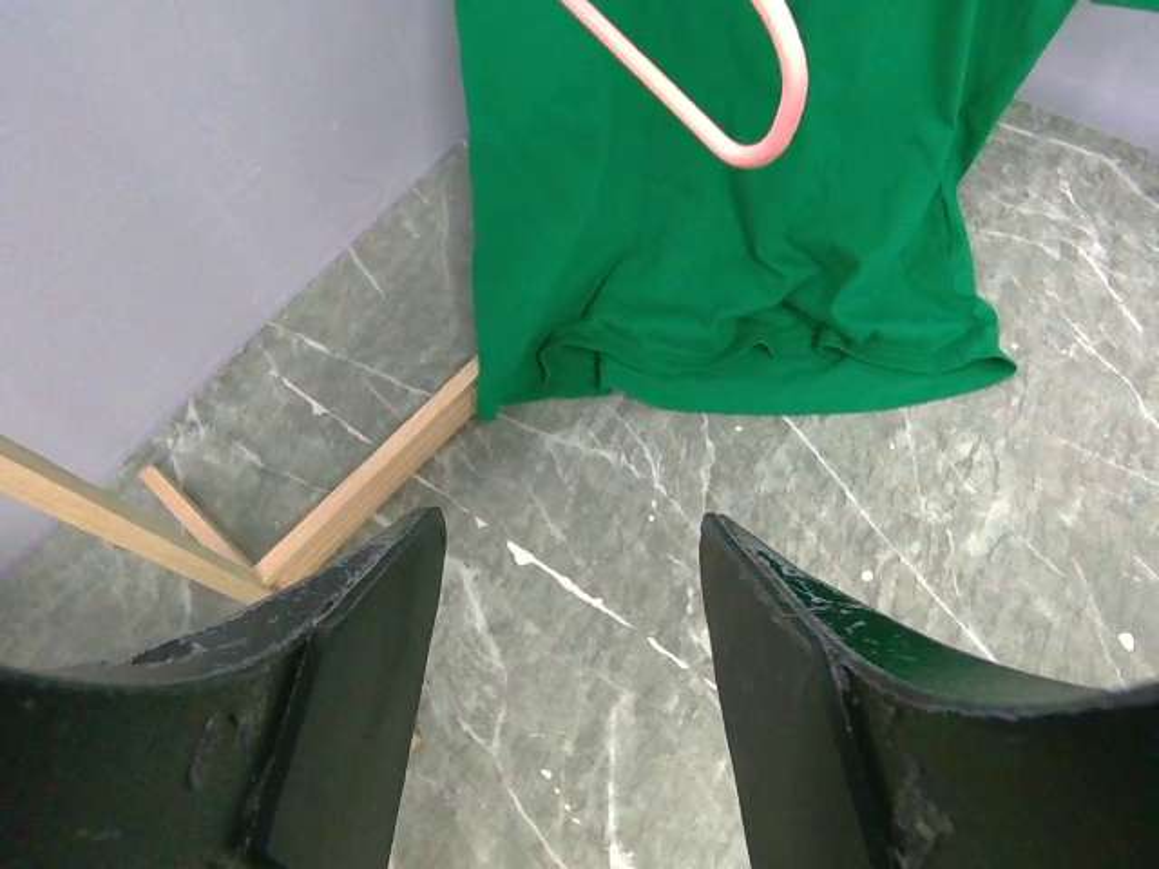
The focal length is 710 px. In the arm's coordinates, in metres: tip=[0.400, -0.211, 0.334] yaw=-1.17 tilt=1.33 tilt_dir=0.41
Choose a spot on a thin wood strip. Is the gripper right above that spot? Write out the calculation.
Thin wood strip: at (332, 524)
Spot straight below the gripper: (609, 699)
Gap right in the picture ~ -0.177 m
Gap up in the picture ~ 0.102 m
Picture right, in the arm's axes = (cos(yaw), sin(yaw)) = (cos(-1.17), sin(-1.17)) = (0.390, -0.921)
Picture up, in the arm's axes = (-sin(yaw), cos(yaw)) = (0.921, 0.390)
Move = gap right * picture right + gap up * picture up = -0.177 * (0.390, -0.921) + 0.102 * (0.921, 0.390) = (0.025, 0.203) m
Target = tip + move = (0.400, -0.211) + (0.025, 0.203) = (0.425, -0.008) m
Distance to move = sqrt(0.025**2 + 0.203**2) = 0.205 m
Lined up (within 0.02 m)? 0.205 >= 0.02, so no
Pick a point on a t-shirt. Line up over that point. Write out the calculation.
T-shirt: at (665, 276)
Spot straight below the gripper: (609, 699)
Gap right in the picture ~ 0.046 m
Gap up in the picture ~ 0.293 m
Picture right, in the arm's axes = (cos(yaw), sin(yaw)) = (cos(-1.17), sin(-1.17)) = (0.390, -0.921)
Picture up, in the arm's axes = (-sin(yaw), cos(yaw)) = (0.921, 0.390)
Move = gap right * picture right + gap up * picture up = 0.046 * (0.390, -0.921) + 0.293 * (0.921, 0.390) = (0.288, 0.072) m
Target = tip + move = (0.400, -0.211) + (0.288, 0.072) = (0.688, -0.139) m
Distance to move = sqrt(0.288**2 + 0.072**2) = 0.297 m
Lined up before the move (within 0.02 m)? 0.297 >= 0.02, so no
